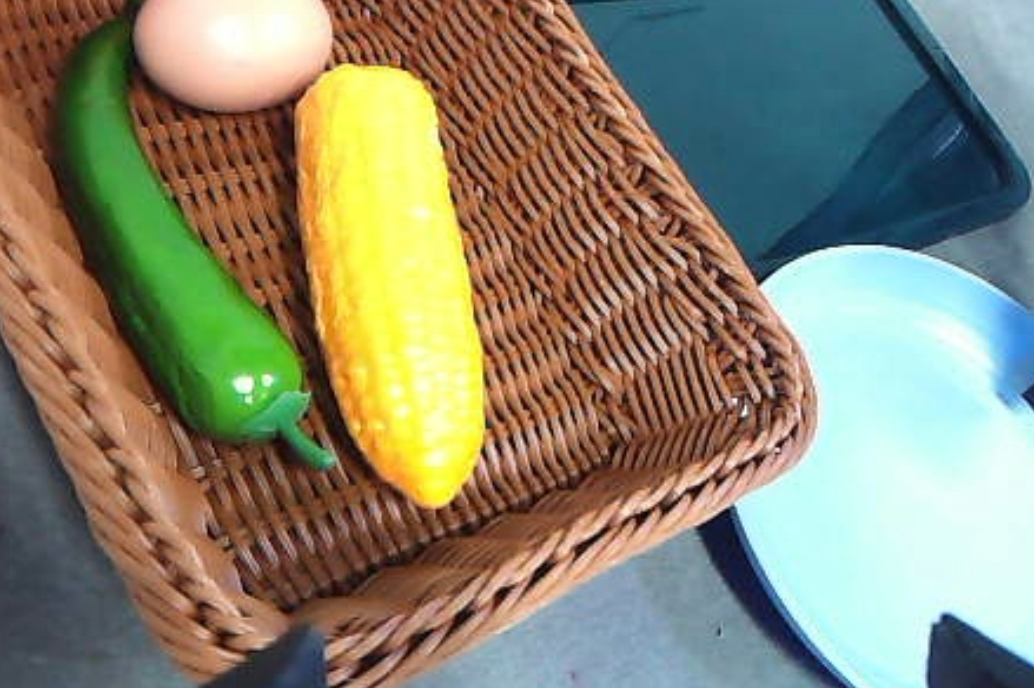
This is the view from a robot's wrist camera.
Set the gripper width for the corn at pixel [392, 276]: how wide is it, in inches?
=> 1.7 inches
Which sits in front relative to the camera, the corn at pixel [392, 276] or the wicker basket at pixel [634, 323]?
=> the corn
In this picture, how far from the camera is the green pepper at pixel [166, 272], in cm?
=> 27.8 centimetres
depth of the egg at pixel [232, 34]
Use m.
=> 0.319 metres
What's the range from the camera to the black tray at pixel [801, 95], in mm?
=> 494 millimetres
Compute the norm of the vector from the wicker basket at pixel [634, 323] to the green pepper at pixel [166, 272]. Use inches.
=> 5.5 inches
